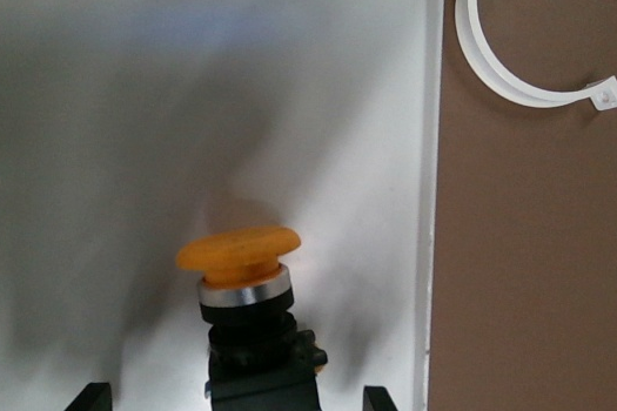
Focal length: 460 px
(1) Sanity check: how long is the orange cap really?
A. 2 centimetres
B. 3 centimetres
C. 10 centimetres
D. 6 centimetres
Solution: B
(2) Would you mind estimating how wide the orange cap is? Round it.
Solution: 2 centimetres
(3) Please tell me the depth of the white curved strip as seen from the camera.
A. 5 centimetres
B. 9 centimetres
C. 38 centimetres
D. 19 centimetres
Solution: C
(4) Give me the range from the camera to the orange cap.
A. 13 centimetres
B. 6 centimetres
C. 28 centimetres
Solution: A
